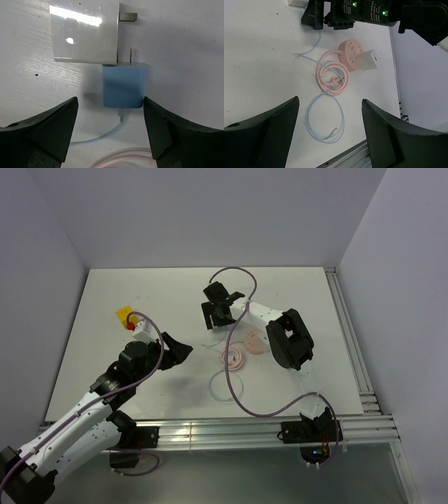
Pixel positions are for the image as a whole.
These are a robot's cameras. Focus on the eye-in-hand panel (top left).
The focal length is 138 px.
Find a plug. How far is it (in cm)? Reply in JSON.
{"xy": [123, 86], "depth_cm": 13.0}
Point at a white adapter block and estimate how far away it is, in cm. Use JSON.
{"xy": [84, 31], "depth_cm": 11.2}
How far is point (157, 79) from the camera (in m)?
0.152
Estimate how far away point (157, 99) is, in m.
0.161
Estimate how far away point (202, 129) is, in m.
0.064
